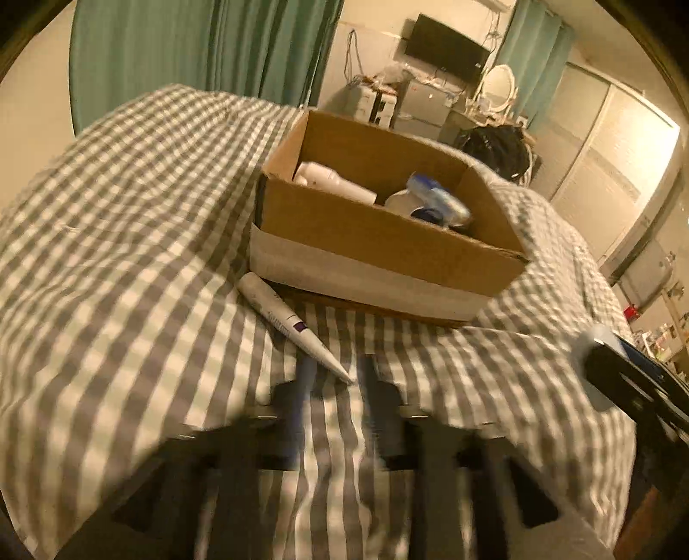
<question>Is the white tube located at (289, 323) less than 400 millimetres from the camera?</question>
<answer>yes</answer>
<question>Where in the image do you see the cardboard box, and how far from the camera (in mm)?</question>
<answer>(379, 241), 163 millimetres</answer>
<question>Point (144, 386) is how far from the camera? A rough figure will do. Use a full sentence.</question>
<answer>Relative to the camera, point (144, 386) sits at a depth of 88 millimetres.</answer>
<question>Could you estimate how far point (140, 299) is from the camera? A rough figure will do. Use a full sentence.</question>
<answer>The distance between the camera and point (140, 299) comes out to 110 millimetres.</answer>
